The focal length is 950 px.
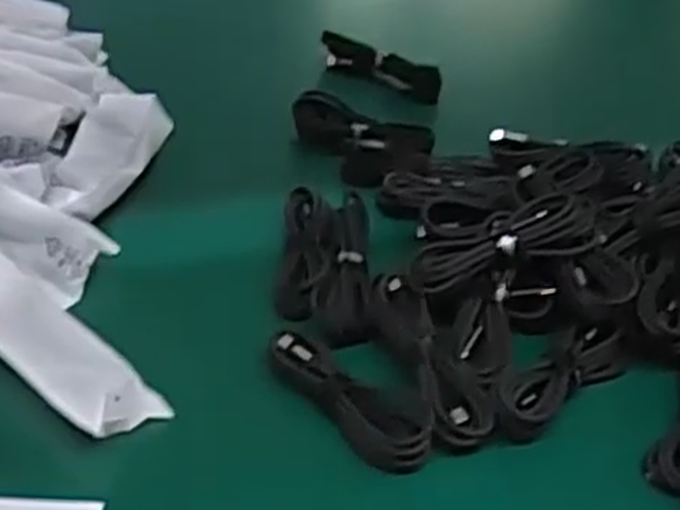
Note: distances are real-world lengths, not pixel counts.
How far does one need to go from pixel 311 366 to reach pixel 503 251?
12.9cm

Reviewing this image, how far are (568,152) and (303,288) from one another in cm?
21.7

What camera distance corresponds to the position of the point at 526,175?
0.590m

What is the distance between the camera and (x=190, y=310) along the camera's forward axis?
580 millimetres

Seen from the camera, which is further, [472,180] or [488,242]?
[472,180]

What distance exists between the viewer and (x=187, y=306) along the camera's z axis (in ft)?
1.911

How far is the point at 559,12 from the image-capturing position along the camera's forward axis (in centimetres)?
279.6

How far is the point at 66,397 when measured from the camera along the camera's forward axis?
482mm

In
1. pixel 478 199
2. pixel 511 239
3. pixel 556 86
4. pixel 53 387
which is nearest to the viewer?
pixel 53 387

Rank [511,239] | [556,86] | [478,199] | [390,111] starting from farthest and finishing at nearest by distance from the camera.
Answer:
[556,86]
[390,111]
[478,199]
[511,239]

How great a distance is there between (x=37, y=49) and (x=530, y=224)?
408mm

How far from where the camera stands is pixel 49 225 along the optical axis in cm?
57.8

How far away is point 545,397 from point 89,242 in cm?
28.4

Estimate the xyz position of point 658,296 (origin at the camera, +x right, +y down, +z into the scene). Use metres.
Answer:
(0.187, 0.024, 0.562)

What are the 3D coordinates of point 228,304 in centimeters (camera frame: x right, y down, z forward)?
(-6.9, 3.1, 58.5)

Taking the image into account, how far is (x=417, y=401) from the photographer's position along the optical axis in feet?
1.632

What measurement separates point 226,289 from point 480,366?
0.165 metres

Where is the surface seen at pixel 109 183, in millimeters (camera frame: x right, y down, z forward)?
(-151, -47, 623)

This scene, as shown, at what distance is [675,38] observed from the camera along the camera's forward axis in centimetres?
225.3

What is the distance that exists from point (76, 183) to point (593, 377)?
342mm

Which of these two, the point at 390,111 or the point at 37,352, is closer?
the point at 37,352

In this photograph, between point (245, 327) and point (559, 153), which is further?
point (559, 153)

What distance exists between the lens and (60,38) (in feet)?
2.432
